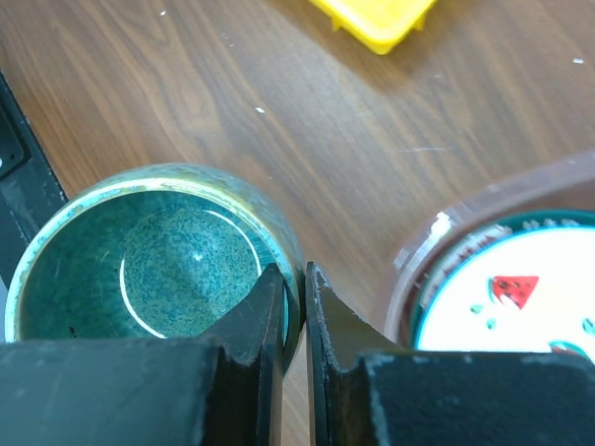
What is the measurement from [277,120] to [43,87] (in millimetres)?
271

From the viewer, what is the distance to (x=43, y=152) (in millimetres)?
437

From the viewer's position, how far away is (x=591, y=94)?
33.3 centimetres

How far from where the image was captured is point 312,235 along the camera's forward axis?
14.82 inches

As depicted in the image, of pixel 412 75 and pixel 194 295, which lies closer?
pixel 194 295

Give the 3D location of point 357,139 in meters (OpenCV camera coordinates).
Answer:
(0.055, -0.077, 0.370)

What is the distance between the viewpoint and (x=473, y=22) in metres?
0.353

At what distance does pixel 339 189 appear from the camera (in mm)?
373

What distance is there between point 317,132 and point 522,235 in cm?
19.5

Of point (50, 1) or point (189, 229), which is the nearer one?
point (189, 229)

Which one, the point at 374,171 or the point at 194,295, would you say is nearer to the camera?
the point at 194,295

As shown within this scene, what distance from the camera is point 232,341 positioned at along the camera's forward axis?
77mm

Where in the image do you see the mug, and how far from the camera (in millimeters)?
(159, 263), 172 millimeters

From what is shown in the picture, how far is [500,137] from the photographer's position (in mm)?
346

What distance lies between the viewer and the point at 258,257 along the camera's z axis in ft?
0.557

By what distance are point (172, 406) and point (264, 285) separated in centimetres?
8.5

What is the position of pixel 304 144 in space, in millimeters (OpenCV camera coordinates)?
(7, -74, 380)

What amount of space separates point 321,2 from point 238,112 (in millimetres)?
126
